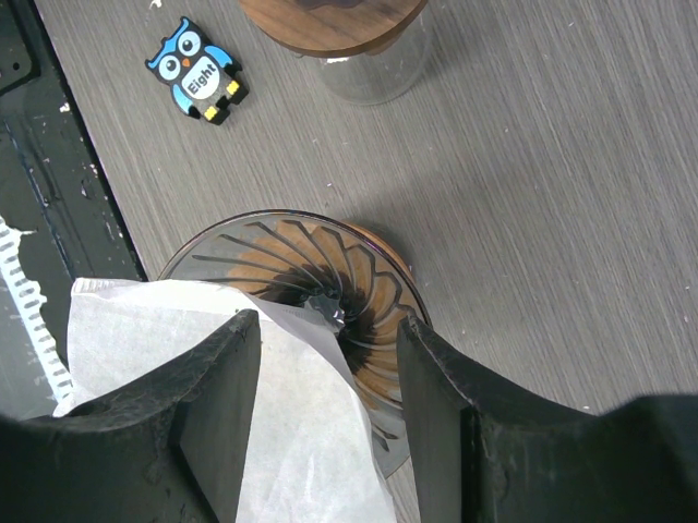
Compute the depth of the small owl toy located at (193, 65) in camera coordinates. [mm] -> around 346 mm
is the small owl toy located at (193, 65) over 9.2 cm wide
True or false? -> false
